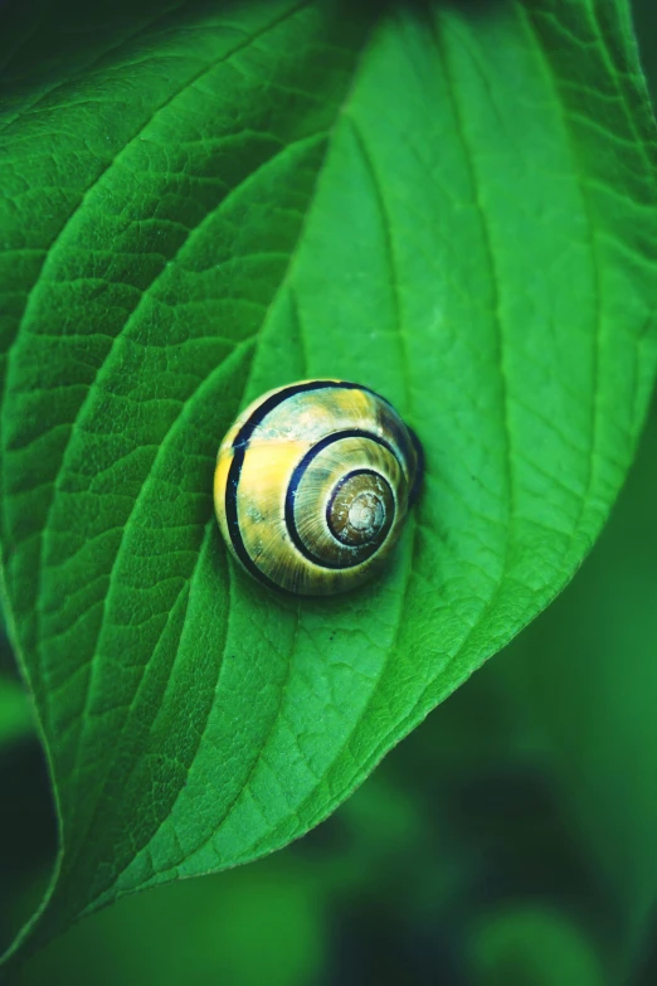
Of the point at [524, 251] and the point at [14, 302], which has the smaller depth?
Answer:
The point at [14, 302].
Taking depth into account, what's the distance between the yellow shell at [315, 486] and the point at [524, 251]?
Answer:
Around 0.031 meters.
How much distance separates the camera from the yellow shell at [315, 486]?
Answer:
Around 0.134 meters.
